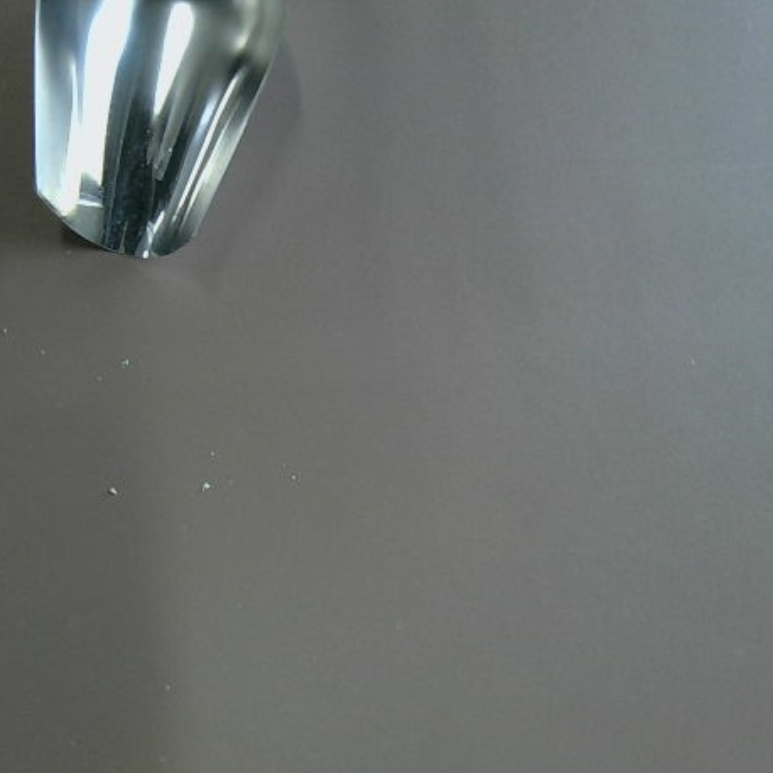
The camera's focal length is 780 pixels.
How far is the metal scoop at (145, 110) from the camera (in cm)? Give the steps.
Real span ≈ 8.5 cm
Endpoints: (36, 110), (250, 110)
Apparent span = 250 - 36 = 214 px
Depth = focal length * real span / apparent span = 780 * 8.5 / 214 = 31.0 cm
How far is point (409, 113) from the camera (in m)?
0.347
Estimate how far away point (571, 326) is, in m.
0.347
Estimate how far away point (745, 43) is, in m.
0.354
